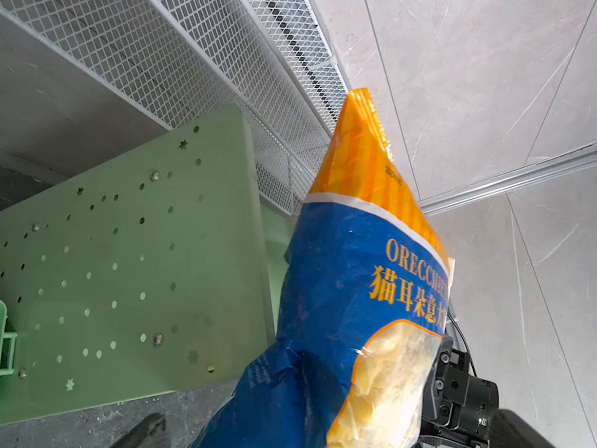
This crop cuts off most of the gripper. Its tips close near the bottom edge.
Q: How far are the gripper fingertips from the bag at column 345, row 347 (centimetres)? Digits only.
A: 6.5
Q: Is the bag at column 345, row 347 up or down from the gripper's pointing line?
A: down
